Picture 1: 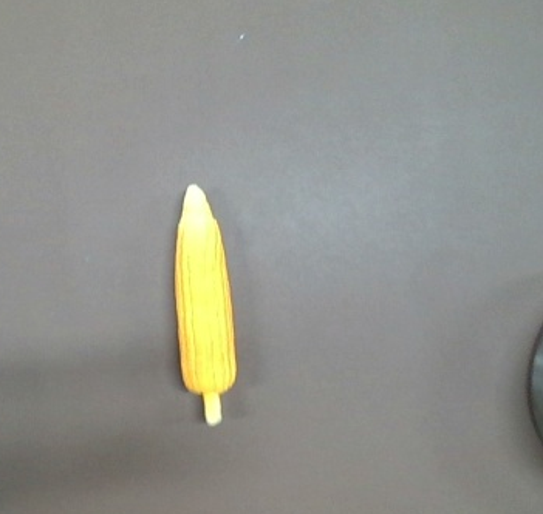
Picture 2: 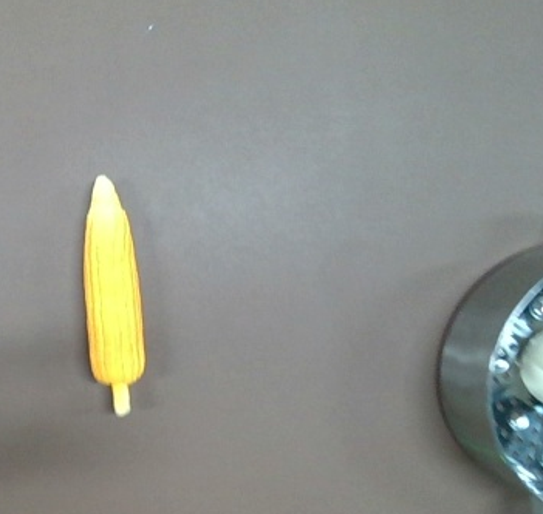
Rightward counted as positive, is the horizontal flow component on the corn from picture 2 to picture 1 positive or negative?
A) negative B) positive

B)

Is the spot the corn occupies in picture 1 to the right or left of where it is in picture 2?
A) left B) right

B)

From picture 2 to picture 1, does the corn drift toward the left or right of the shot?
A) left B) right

B)

